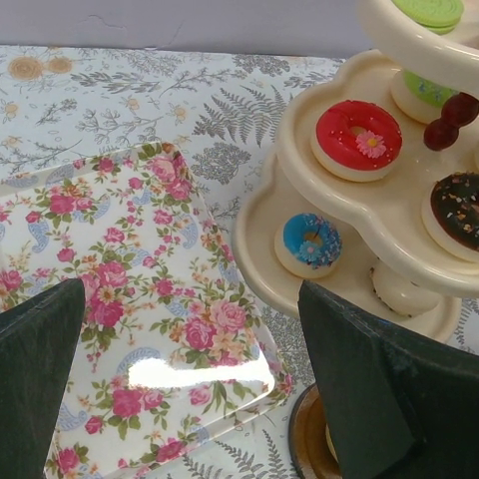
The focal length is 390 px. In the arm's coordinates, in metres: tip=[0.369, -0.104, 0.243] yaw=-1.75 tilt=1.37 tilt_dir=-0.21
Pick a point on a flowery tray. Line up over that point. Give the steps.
Flowery tray: at (178, 363)
Where the gripper would land: (152, 381)
Gap right in the image ≈ 0.021 m
Gap up in the image ≈ 0.016 m
Image right, in the arm's axes = (cos(yaw), sin(yaw)) = (cos(-1.75), sin(-1.75)) = (-0.178, -0.984)
Image up, in the arm's axes = (-sin(yaw), cos(yaw)) = (0.984, -0.178)
Move = gap right × image right + gap up × image up = 0.021 × (-0.178, -0.984) + 0.016 × (0.984, -0.178) = (0.012, -0.024) m
Goal = tip + move = (0.369, -0.104) + (0.012, -0.024) = (0.381, -0.128) m
Length of the move = √(0.012² + (-0.024)²) = 0.027 m
Lined up before moving (within 0.02 m)? 0.027 ≥ 0.02, so no
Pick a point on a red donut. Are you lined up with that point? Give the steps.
Red donut: at (370, 150)
Where the gripper would land: (152, 381)
Gap right in the image ≈ 0.135 m
Gap up in the image ≈ 0.135 m
Image right, in the arm's axes = (cos(yaw), sin(yaw)) = (cos(-1.75), sin(-1.75)) = (-0.178, -0.984)
Image up, in the arm's axes = (-sin(yaw), cos(yaw)) = (0.984, -0.178)
Move = gap right × image right + gap up × image up = 0.135 × (-0.178, -0.984) + 0.135 × (0.984, -0.178) = (0.109, -0.157) m
Goal = tip + move = (0.369, -0.104) + (0.109, -0.157) = (0.478, -0.261) m
Length of the move = √(0.109² + (-0.157)²) = 0.191 m
Lined up (within 0.02 m)? 0.191 ≥ 0.02, so no
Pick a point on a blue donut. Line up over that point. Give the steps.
Blue donut: at (306, 227)
Where the gripper would land: (152, 381)
Gap right in the image ≈ 0.145 m
Gap up in the image ≈ 0.149 m
Image right, in the arm's axes = (cos(yaw), sin(yaw)) = (cos(-1.75), sin(-1.75)) = (-0.178, -0.984)
Image up, in the arm's axes = (-sin(yaw), cos(yaw)) = (0.984, -0.178)
Move = gap right × image right + gap up × image up = 0.145 × (-0.178, -0.984) + 0.149 × (0.984, -0.178) = (0.121, -0.169) m
Goal = tip + move = (0.369, -0.104) + (0.121, -0.169) = (0.490, -0.273) m
Length of the move = √(0.121² + (-0.169)²) = 0.208 m
Lined up before moving (within 0.02 m)? 0.208 ≥ 0.02, so no
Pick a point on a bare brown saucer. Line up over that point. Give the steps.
Bare brown saucer: at (313, 459)
Where the gripper would land: (152, 381)
Gap right in the image ≈ 0.137 m
Gap up in the image ≈ -0.060 m
Image right, in the arm's axes = (cos(yaw), sin(yaw)) = (cos(-1.75), sin(-1.75)) = (-0.178, -0.984)
Image up, in the arm's axes = (-sin(yaw), cos(yaw)) = (0.984, -0.178)
Move = gap right × image right + gap up × image up = 0.137 × (-0.178, -0.984) + (-0.060) × (0.984, -0.178) = (-0.083, -0.124) m
Goal = tip + move = (0.369, -0.104) + (-0.083, -0.124) = (0.286, -0.228) m
Length of the move = √((-0.083)² + (-0.124)²) = 0.149 m
Lined up before moving (within 0.02 m)? 0.149 ≥ 0.02, so no
